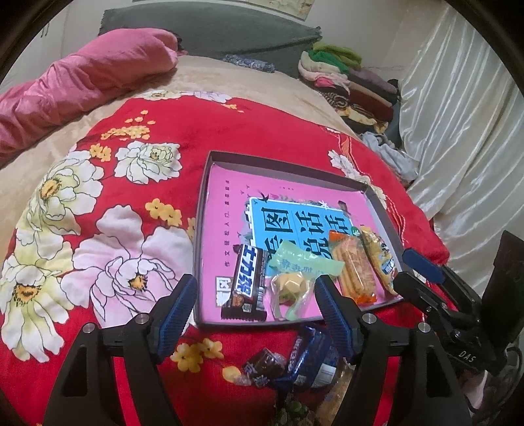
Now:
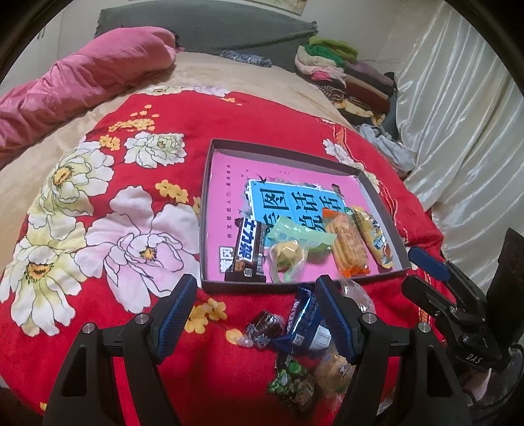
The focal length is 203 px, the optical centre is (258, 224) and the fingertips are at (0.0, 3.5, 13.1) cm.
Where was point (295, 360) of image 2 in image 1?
[296, 397]
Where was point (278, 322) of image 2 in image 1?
[279, 363]
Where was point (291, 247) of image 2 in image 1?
[296, 281]
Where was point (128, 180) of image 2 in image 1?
[116, 197]
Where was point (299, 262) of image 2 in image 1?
[304, 296]
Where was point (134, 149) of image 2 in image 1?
[125, 161]
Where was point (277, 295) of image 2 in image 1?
[279, 333]
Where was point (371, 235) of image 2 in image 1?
[380, 258]
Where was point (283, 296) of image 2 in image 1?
[284, 334]
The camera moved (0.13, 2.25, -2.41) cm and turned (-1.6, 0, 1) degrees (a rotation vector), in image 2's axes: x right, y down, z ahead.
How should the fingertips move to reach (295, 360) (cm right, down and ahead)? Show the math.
Match in image 1: (296, 397)
Lens distortion: too large to triangulate
Depth ≈ 16.0 cm
Right of the camera ≈ 3.6 cm
Down from the camera ≈ 13.0 cm
Offset = (right, down, depth) - fingertips = (3.6, 13.0, 16.0) - (0.0, 3.5, 13.1) = (3.6, 9.5, 2.9) cm
Between the fingers? no
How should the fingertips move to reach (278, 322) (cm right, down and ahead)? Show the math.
Match in image 1: (279, 363)
Lens distortion: too large to triangulate
Depth ≈ 16.5 cm
Right of the camera ≈ 1.8 cm
Down from the camera ≈ 8.7 cm
Offset = (right, down, depth) - fingertips = (1.8, 8.7, 16.5) - (0.0, 3.5, 13.1) = (1.8, 5.2, 3.4) cm
Between the fingers? no
